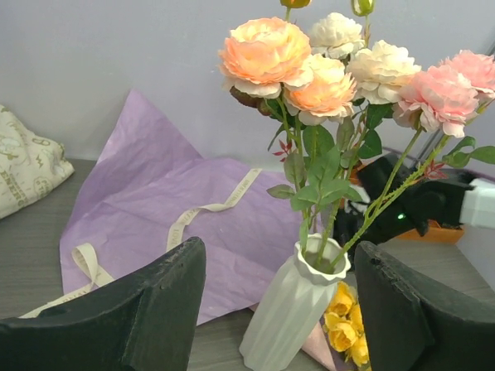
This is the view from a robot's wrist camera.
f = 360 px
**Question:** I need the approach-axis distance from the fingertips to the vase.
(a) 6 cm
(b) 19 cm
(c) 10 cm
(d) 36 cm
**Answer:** c

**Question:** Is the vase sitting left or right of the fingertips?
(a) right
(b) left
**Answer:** a

